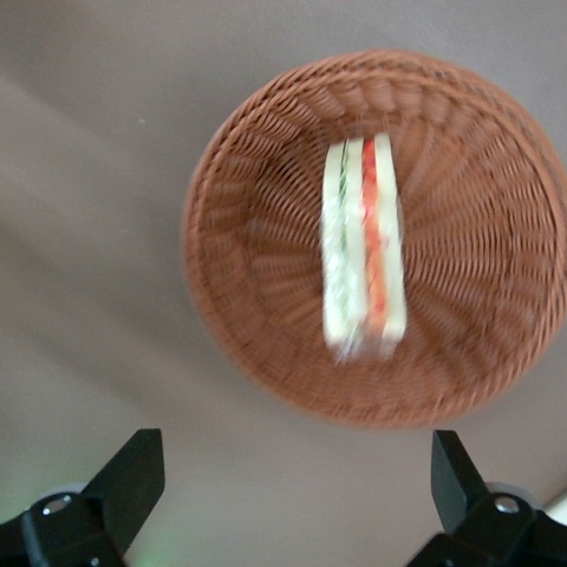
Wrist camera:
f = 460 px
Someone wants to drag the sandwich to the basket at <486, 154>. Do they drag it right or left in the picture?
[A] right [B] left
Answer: A
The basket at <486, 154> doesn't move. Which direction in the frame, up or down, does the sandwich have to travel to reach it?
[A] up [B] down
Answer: A
